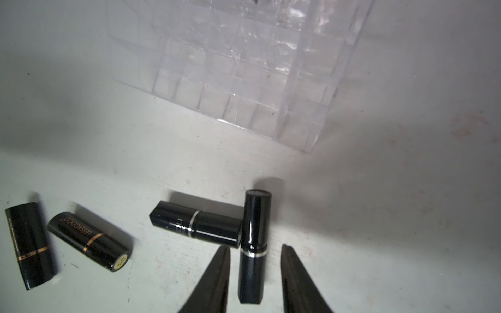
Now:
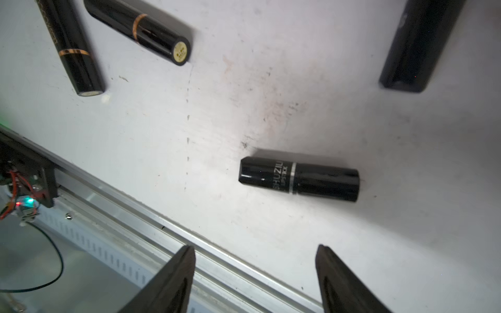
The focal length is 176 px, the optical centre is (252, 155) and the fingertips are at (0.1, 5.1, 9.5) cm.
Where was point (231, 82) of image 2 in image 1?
[161, 276]
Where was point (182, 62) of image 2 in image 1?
[121, 267]
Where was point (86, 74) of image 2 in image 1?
[39, 271]
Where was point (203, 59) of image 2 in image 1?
[141, 258]
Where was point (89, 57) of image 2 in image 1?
[46, 251]
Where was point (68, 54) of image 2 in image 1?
[26, 259]
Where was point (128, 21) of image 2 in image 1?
[82, 241]
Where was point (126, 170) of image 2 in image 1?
out of view
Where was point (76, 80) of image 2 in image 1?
[29, 279]
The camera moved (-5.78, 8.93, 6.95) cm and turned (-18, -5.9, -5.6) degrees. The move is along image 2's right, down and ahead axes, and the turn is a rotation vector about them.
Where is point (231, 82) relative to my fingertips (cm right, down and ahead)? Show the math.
In image 1: (161, 276)
Lens distortion: small, but non-square pixels can throw off triangulation
Depth by eye ≈ 12.6 cm
Right of the camera ≈ -1.5 cm
Down from the camera ≈ -4.9 cm
From the fingertips = (right, down, depth) − fingertips = (-1.5, -4.9, 12.6) − (0.1, 5.1, 9.5) = (-1.6, -10.0, 3.1) cm
Between the fingers? no
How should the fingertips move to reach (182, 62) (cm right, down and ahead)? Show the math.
In image 1: (121, 267)
Lens distortion: small, but non-square pixels can throw off triangulation
Depth by eye ≈ 12.3 cm
Right of the camera ≈ -4.9 cm
Down from the camera ≈ -6.1 cm
From the fingertips = (right, down, depth) − fingertips = (-4.9, -6.1, 12.3) − (0.1, 5.1, 9.5) = (-5.0, -11.2, 2.8) cm
Between the fingers? no
